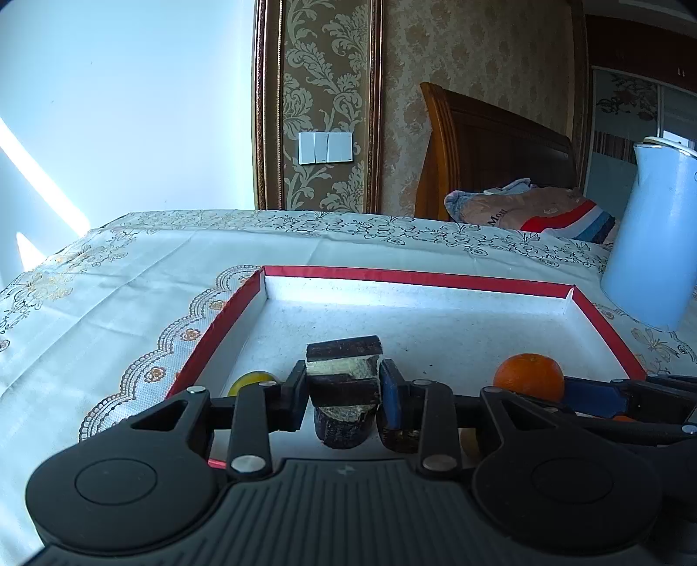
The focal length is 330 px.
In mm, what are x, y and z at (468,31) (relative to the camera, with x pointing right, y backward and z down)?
(543, -1020, -1140)

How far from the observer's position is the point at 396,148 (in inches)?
42.12

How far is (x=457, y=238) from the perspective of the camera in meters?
0.483

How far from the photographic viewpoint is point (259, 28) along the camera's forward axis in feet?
1.947

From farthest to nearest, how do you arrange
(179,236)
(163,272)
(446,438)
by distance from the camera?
(179,236) > (163,272) > (446,438)

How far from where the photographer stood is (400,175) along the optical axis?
44.25 inches

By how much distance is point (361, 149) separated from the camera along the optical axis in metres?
0.933

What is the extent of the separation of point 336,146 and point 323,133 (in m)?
0.059

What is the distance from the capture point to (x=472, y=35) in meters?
1.044

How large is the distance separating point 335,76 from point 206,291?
766mm

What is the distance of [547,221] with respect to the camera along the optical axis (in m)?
0.970

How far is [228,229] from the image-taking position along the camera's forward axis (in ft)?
1.626

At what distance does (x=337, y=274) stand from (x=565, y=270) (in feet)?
1.125

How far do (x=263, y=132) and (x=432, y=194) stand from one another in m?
0.662

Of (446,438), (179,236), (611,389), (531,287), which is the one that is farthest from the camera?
(179,236)

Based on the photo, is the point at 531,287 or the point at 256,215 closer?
the point at 531,287

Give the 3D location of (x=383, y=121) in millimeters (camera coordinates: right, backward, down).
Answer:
(125, -960, -550)

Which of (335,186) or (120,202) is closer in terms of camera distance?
(120,202)

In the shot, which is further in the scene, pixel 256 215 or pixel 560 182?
pixel 560 182

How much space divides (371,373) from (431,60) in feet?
4.223

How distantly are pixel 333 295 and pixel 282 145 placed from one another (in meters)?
0.643

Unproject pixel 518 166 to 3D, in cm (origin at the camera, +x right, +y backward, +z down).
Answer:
(86.9, -138.5, -62.0)

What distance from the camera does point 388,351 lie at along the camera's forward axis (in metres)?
0.245
